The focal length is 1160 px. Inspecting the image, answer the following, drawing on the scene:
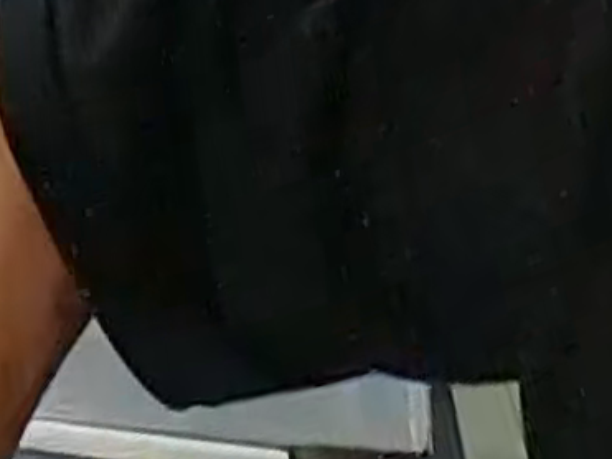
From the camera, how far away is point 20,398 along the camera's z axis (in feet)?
1.09

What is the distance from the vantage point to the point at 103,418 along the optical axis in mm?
777

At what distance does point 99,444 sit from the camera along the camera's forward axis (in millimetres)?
778

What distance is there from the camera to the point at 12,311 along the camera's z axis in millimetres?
326
